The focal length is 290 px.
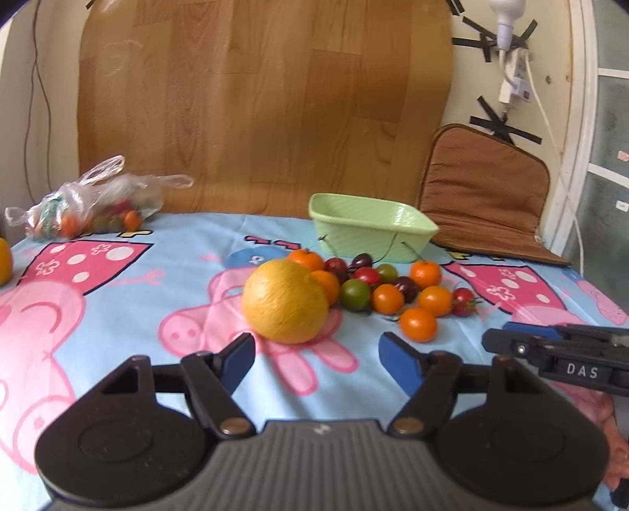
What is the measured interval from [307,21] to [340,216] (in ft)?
1.22

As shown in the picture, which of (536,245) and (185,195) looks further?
(536,245)

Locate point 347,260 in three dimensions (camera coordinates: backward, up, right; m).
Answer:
(-0.377, 0.012, 0.033)

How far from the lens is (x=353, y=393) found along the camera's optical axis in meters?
0.19

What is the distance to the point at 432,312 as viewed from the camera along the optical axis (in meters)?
0.27

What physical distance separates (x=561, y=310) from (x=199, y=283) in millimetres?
470

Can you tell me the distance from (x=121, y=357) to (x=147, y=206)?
33.0cm

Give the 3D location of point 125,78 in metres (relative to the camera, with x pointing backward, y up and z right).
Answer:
(-0.383, 0.377, -0.385)

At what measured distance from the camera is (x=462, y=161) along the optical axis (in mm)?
526

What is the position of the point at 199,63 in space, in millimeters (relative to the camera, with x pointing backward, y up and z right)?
(-400, 377, -223)

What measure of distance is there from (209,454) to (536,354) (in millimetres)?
182

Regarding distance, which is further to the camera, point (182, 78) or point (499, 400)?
point (182, 78)

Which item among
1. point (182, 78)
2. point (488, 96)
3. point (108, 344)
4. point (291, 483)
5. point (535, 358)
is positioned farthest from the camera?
point (488, 96)

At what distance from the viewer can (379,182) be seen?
0.56 meters

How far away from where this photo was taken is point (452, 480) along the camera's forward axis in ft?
0.13

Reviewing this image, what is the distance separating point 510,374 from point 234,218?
471 millimetres

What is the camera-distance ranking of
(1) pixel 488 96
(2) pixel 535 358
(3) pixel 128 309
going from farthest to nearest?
(1) pixel 488 96, (3) pixel 128 309, (2) pixel 535 358

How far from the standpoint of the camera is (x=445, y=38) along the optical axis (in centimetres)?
40.0

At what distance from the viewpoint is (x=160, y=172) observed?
19.70 inches

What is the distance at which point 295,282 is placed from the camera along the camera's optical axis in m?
0.21

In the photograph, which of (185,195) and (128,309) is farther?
(185,195)

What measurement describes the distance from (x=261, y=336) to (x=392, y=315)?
0.13 metres

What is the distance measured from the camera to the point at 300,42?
0.40 meters
